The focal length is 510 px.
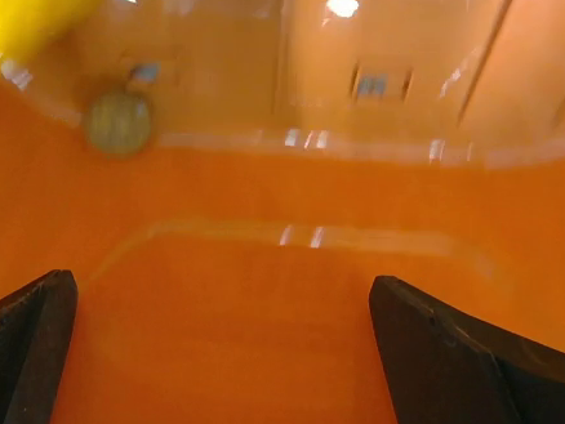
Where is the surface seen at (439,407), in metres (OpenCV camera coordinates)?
(0.032, 0.040, 0.105)

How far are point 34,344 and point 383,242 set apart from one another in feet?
0.358

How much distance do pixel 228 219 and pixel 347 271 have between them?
0.042 m

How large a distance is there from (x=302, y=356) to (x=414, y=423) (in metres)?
0.038

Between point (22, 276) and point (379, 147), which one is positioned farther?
point (379, 147)

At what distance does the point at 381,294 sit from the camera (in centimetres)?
14.1

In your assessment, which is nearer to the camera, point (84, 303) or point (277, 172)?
point (84, 303)

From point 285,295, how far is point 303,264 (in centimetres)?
1.3

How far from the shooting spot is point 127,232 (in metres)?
0.165

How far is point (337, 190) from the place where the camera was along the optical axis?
178 mm

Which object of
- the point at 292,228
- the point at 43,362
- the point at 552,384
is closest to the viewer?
the point at 552,384

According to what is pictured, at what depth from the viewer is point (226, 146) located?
0.602 feet

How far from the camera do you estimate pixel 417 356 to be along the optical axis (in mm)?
116

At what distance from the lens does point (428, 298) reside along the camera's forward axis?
120 millimetres

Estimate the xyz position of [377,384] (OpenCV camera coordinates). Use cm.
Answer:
(2.6, 4.8, 14.2)

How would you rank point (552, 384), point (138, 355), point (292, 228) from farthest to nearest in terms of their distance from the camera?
point (292, 228) → point (138, 355) → point (552, 384)

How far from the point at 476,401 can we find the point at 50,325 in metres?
0.097

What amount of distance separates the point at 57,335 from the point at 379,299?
0.286ft

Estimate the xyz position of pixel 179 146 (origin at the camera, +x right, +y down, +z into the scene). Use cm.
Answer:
(-3.8, -2.4, 18.3)

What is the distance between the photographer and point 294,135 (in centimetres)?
18.2

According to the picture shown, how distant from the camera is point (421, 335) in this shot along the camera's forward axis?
0.373 ft

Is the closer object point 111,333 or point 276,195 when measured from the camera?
point 111,333

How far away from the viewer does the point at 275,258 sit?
16.4 cm
